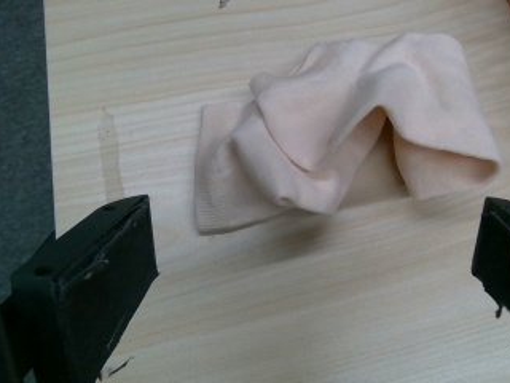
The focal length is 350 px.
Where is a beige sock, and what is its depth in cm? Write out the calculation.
Position in the image: (286, 144)
Endpoints: (199, 150), (477, 104)
Size in pixels = √((477 - 199)² + (150 - 104)²) = 282 px
True size ≈ 14.7 cm
Depth = focal length · true size / size in pixels = 350 · 14.7 / 282 = 18.2 cm
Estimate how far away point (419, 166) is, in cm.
17.4
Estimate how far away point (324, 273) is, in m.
0.173
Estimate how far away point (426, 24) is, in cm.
22.1
